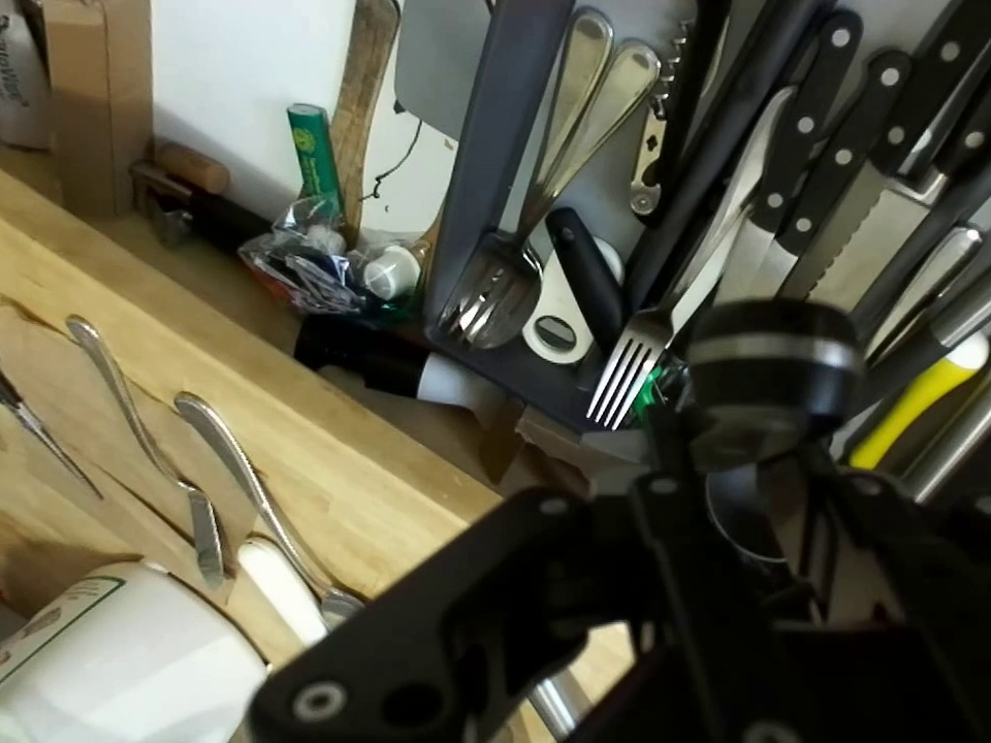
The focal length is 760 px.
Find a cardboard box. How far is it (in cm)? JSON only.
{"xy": [99, 32], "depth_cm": 46.4}
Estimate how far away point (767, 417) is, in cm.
13.9
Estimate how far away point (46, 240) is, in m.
0.356
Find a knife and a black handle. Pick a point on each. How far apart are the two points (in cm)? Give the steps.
Knife: at (948, 148), depth ≈ 33.0 cm
Black handle: at (856, 135), depth ≈ 34.6 cm
Gap in the image plane ≈ 3.6 cm
Depth gap = 34.6 - 33.0 = 1.6 cm
Distance = √(gap in the image plane² + depth gap²) = √(3.6² + 1.6²) = 3.9 cm
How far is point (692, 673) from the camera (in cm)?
7.8
